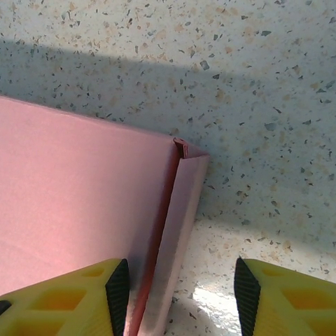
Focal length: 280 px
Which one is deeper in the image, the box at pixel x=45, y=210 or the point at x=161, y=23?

point at x=161, y=23

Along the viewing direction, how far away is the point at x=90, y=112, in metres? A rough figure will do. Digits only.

0.15

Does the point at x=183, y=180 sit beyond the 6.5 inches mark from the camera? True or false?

False.

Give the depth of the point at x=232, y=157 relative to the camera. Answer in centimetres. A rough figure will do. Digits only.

12

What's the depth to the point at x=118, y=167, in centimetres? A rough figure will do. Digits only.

10

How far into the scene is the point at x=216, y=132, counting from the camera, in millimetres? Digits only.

123

